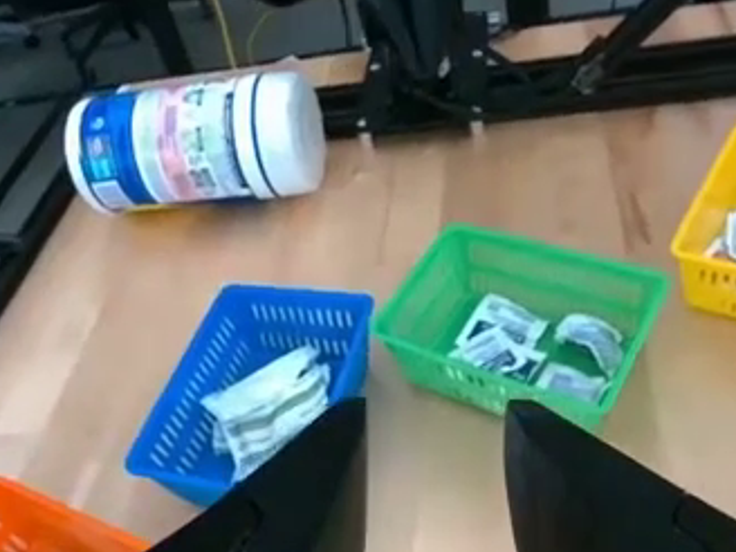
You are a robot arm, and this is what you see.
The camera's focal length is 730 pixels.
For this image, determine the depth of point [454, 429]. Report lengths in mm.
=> Estimated at 455 millimeters.
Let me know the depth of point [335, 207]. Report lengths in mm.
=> 650 millimeters, roughly.
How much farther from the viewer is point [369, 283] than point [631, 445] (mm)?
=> Point [369, 283] sits 147 millimeters further back.
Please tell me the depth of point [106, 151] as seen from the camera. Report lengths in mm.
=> It's roughly 629 millimeters from the lens.
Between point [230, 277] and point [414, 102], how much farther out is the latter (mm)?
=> It's 97 millimeters farther away.
